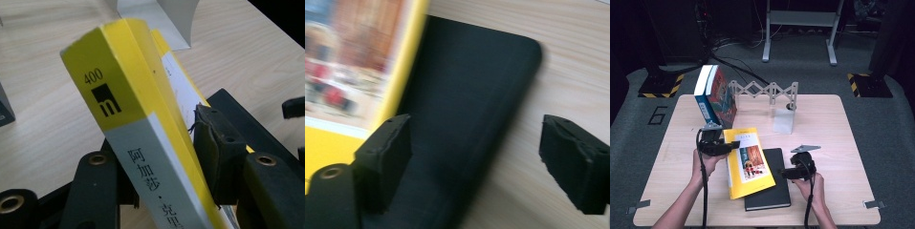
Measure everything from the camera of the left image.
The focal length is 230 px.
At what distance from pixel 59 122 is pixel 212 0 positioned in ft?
1.299

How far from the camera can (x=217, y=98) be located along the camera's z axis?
255 millimetres

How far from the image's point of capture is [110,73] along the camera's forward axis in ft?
0.197

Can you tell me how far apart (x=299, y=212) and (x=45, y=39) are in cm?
29.9

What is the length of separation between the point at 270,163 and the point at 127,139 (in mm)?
45

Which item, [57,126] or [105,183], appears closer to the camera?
[105,183]

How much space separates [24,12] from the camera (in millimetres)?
289

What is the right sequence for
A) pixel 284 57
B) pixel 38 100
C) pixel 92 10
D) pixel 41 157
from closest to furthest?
pixel 41 157, pixel 38 100, pixel 92 10, pixel 284 57

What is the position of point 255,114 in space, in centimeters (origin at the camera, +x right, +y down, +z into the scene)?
(14.2, 0.1, 31.7)

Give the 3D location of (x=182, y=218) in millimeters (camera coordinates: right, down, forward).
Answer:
(10, 33, 74)

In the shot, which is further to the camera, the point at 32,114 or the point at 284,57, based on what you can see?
the point at 284,57

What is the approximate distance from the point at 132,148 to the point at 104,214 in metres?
0.021

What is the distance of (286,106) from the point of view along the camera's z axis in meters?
0.253

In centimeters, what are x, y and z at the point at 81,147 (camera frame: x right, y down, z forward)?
(-6.9, 3.2, 21.8)

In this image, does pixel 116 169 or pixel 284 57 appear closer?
pixel 116 169

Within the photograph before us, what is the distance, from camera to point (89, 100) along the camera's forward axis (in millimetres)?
65

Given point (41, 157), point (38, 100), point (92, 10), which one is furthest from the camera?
point (92, 10)

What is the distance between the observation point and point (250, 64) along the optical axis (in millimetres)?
379

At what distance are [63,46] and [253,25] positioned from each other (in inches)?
14.60

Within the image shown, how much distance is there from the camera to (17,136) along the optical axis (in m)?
0.205

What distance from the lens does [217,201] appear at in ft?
0.267

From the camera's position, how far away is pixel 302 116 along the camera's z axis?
253 mm
